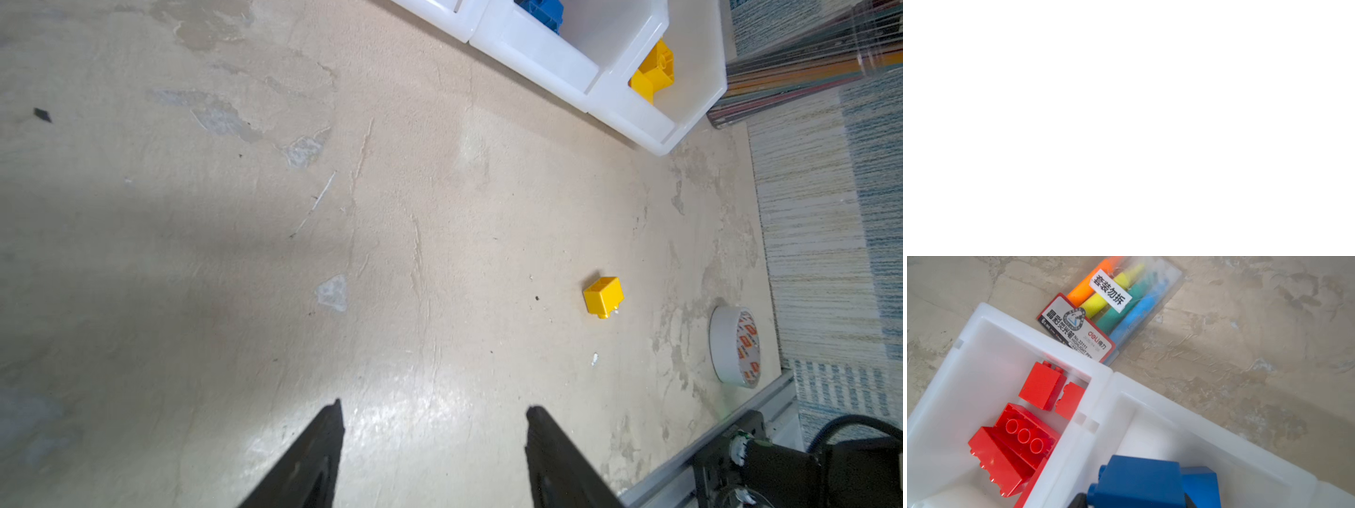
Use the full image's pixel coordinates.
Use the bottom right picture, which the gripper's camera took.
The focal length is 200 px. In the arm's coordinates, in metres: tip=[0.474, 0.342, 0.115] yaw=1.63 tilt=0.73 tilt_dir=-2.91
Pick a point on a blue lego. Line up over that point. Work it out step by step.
Blue lego: at (1138, 507)
Going straight down, the gripper lands at: (1129, 507)
Error right in the picture ≈ 0.005 m
Error up in the picture ≈ 0.005 m
Picture right, in the arm's axes = (cos(yaw), sin(yaw)) = (cos(1.63), sin(1.63)) = (-0.059, 0.998)
Picture up, in the arm's axes = (-sin(yaw), cos(yaw)) = (-0.998, -0.059)
Move = error right × picture right + error up × picture up = 0.005 × (-0.059, 0.998) + 0.005 × (-0.998, -0.059) = (-0.005, 0.005) m
Goal = tip + move = (0.474, 0.342) + (-0.005, 0.005) = (0.469, 0.347) m
Length of the move = √((-0.005)² + 0.005²) = 0.007 m
Already lined up (within 0.02 m)? 0.007 < 0.02, so yes
